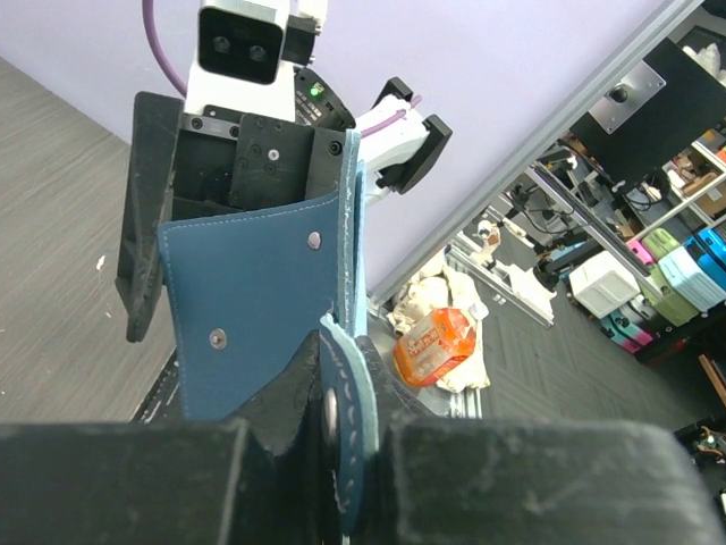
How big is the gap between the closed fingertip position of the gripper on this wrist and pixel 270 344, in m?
0.04

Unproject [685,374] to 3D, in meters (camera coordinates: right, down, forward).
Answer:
(3.558, 1.122, 5.511)

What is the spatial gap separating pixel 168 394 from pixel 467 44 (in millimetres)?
664

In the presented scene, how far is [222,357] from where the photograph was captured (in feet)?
0.65

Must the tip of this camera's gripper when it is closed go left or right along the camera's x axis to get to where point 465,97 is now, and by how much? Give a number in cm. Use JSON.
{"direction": "right", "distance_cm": 17.4}

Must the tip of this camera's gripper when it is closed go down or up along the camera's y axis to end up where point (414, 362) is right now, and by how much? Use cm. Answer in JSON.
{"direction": "down", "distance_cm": 14.8}

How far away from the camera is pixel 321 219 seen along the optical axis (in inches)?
6.11

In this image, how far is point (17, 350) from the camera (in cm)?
53.0

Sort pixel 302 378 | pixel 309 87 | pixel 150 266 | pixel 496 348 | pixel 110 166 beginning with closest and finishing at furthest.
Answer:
pixel 302 378 < pixel 150 266 < pixel 309 87 < pixel 110 166 < pixel 496 348

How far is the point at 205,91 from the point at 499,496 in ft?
0.95

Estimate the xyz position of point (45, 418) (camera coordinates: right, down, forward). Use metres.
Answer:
(-0.339, 0.156, 0.505)

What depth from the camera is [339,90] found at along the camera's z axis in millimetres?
813

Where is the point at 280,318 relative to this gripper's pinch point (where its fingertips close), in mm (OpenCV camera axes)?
(-21, -2, 29)

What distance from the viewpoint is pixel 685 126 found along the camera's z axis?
83.7cm

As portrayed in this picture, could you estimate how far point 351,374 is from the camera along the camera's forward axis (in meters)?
0.09

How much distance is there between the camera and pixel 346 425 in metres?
0.08

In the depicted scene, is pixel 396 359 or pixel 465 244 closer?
pixel 396 359

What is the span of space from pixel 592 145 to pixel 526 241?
534 mm

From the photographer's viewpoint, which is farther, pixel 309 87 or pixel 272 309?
pixel 309 87

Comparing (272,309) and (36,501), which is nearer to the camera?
(36,501)

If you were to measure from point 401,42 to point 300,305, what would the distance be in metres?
0.70

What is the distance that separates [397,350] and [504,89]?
1.628 ft

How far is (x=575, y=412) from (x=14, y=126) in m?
3.46

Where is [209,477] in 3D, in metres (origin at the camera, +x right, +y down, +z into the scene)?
(-0.010, 0.013, 0.031)

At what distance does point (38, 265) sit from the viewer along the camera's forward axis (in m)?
0.61

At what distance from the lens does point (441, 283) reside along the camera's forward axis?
3.489ft

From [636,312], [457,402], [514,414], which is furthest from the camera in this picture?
[636,312]
